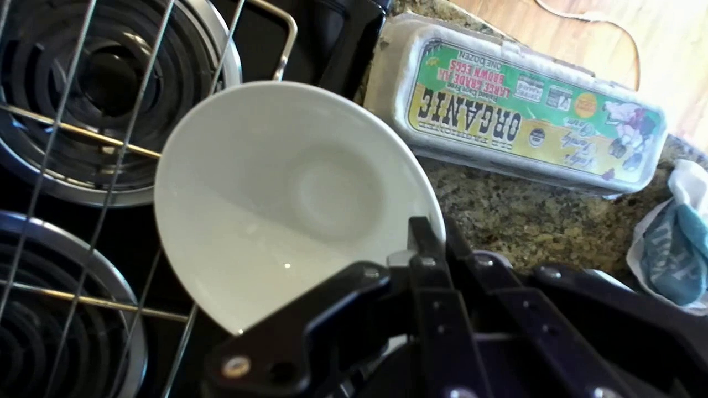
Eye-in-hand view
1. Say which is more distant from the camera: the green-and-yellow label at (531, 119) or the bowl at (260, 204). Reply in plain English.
Between the green-and-yellow label at (531, 119) and the bowl at (260, 204), the object deeper in the scene is the green-and-yellow label.
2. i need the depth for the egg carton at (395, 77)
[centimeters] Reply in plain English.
In this image, the depth of the egg carton at (395, 77) is roughly 30.4 centimeters.
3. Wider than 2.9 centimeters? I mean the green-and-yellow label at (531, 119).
yep
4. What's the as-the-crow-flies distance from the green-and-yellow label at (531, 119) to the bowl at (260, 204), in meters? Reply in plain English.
From the green-and-yellow label at (531, 119) to the bowl at (260, 204) it is 0.244 meters.
